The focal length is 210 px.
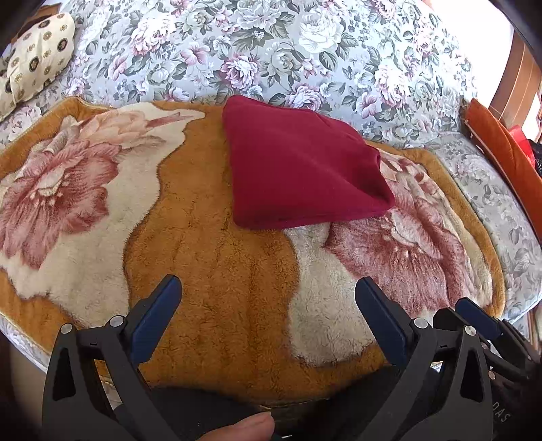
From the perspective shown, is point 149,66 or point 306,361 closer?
point 306,361

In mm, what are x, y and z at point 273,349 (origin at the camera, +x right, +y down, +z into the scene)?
(4, 92, 132)

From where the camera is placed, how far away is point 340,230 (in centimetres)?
21.2

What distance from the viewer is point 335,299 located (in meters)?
0.162

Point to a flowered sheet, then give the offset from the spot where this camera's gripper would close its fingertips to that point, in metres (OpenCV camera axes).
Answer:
(271, 51), offset (0.006, -0.395, 0.203)

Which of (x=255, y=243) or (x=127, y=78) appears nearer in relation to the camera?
(x=255, y=243)

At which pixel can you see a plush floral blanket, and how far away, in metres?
(220, 288), 0.151 metres

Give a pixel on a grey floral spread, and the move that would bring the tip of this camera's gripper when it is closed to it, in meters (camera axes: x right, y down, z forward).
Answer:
[305, 51], offset (0.081, -0.408, 0.210)

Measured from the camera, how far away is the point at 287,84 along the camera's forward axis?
0.375 metres

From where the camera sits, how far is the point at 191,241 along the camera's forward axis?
0.559ft

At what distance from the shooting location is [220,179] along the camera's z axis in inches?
8.95

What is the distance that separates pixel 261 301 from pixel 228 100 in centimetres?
31.4

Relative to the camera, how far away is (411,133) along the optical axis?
1.423 feet

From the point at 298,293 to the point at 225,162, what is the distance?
7.03 inches

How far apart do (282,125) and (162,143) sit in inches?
6.69

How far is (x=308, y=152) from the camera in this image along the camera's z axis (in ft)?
0.720

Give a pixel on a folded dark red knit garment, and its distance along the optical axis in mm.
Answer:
(298,163), 202 mm

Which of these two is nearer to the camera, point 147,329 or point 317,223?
point 147,329

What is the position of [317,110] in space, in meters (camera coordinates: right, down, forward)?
(0.110, -0.249, 0.412)

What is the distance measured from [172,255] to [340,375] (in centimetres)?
16.8

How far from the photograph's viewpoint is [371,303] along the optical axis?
8.8cm
